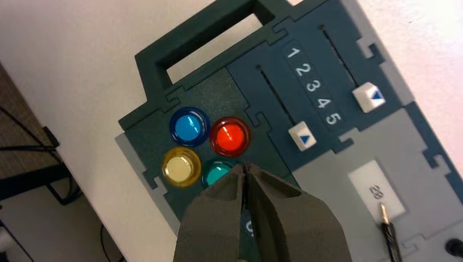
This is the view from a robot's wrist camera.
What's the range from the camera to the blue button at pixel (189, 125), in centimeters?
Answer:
17.8 cm.
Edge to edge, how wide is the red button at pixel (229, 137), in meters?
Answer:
0.031 m.
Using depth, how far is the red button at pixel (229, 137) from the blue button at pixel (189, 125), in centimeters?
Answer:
3.2 cm.
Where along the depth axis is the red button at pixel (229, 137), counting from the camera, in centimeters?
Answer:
17.7 cm.
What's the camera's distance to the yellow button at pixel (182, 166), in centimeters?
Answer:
18.1 cm.
